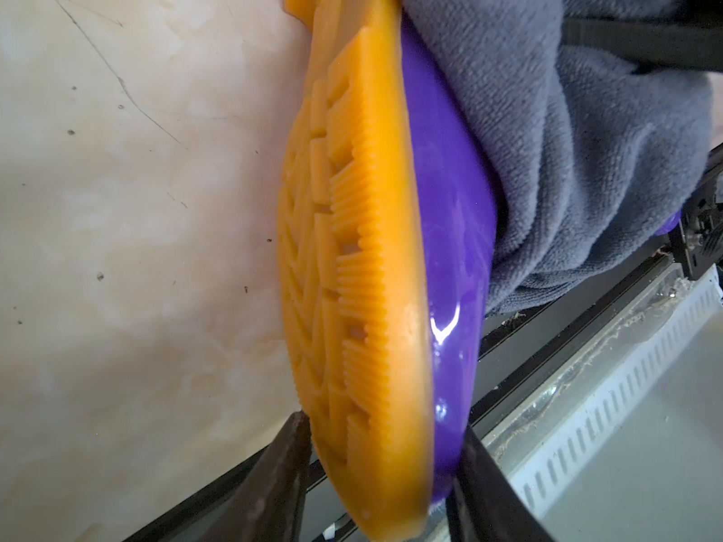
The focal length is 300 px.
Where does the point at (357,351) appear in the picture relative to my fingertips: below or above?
Above
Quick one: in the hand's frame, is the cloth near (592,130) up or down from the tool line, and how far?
8.0 cm up
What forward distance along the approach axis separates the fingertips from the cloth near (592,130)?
3.6 cm
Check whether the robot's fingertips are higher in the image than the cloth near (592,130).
No
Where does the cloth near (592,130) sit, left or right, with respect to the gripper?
Right
